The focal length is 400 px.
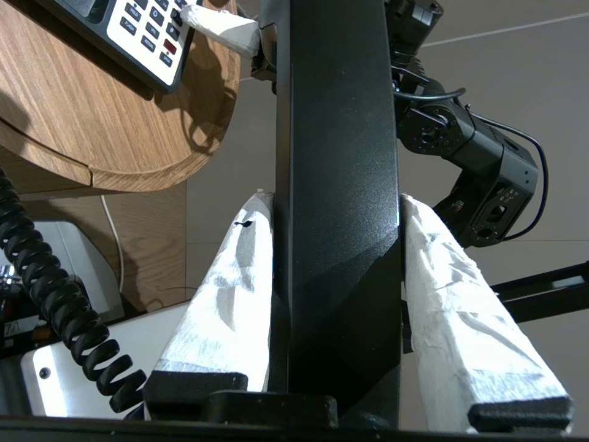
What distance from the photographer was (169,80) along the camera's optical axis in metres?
0.380

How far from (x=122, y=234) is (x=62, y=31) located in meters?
0.879

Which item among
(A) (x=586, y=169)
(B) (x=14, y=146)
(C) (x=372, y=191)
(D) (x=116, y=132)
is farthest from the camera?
(A) (x=586, y=169)

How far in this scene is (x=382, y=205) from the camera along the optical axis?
0.108 m

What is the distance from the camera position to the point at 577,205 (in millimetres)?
882

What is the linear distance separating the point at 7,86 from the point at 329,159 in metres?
0.271

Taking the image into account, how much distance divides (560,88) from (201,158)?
2.873ft

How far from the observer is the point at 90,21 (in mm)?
303

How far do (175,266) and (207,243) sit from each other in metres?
0.130

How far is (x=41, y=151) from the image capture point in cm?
28.4

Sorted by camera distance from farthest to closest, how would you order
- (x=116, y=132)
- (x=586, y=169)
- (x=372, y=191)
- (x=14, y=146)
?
1. (x=586, y=169)
2. (x=116, y=132)
3. (x=14, y=146)
4. (x=372, y=191)

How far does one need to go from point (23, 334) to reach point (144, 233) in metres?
0.585

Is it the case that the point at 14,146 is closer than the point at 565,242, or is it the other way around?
the point at 14,146

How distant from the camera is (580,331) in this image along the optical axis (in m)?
0.854

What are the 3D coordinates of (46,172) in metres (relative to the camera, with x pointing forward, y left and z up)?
(0.287, 0.176, 0.035)

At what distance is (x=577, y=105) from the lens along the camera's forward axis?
0.892 meters

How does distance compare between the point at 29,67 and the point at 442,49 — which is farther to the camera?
the point at 442,49

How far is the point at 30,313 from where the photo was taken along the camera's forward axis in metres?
0.620

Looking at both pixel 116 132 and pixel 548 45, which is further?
pixel 548 45

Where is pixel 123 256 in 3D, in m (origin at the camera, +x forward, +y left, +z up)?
(1.112, 0.471, -0.099)

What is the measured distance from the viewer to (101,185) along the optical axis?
0.334m

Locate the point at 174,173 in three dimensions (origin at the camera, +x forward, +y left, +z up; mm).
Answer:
(430, 127, 51)

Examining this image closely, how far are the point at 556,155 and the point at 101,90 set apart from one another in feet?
3.115
